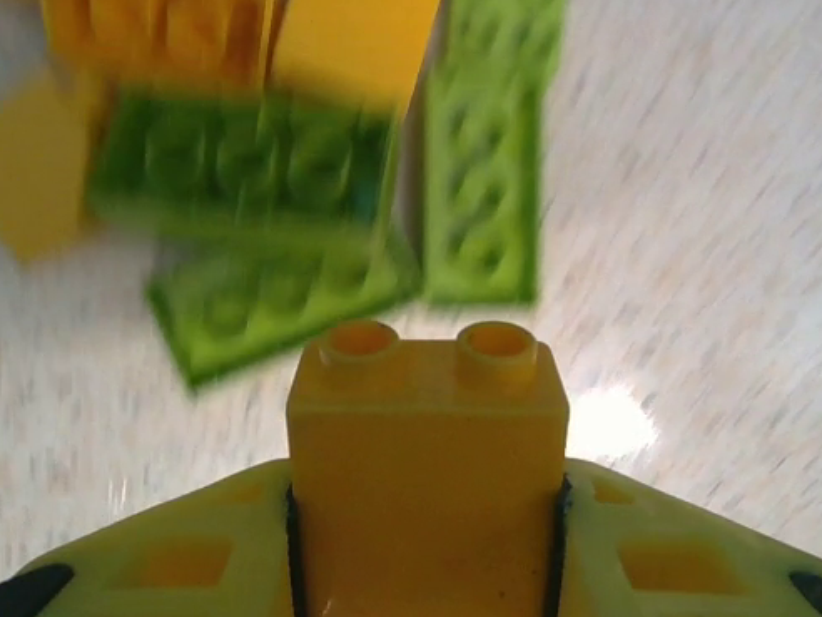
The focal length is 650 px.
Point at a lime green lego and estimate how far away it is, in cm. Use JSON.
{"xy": [289, 173], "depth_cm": 14.1}
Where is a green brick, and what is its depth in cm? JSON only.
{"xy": [234, 306], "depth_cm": 16.3}
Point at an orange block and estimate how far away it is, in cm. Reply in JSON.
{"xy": [426, 443], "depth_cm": 7.1}
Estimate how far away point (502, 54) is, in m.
0.172
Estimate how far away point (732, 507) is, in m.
0.206
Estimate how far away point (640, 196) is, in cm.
19.2
